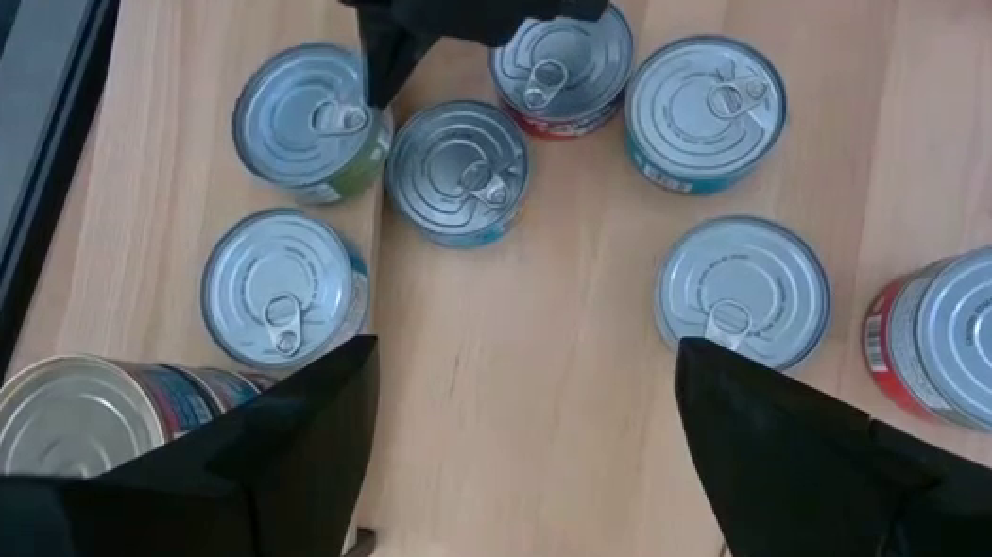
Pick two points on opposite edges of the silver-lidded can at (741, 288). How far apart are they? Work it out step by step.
Physical span: about 8.5 cm
Edges: (660, 271), (830, 307)
Span in pixels = sqrt((830 - 660)^2 + (307 - 271)^2) = 174 px
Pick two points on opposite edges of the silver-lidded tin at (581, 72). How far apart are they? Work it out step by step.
Physical span: about 7.4 cm
Edges: (497, 88), (631, 63)
Span in pixels = sqrt((631 - 497)^2 + (88 - 63)^2) = 136 px
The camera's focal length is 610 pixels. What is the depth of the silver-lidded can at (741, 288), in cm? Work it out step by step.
Depth = focal length * physical span / span in pixels = 610 * 8.5 / 174 = 29.8 cm
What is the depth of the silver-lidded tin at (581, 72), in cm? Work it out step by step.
Depth = focal length * physical span / span in pixels = 610 * 7.4 / 136 = 33.2 cm
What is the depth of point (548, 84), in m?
0.340
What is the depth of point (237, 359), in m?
0.316
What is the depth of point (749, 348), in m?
0.313
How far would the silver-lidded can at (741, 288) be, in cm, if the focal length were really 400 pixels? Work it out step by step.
Depth = focal length * physical span / span in pixels = 400 * 8.5 / 174 = 19.5 cm
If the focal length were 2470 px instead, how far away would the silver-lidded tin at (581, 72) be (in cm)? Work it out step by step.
Depth = focal length * physical span / span in pixels = 2470 * 7.4 / 136 = 134.4 cm
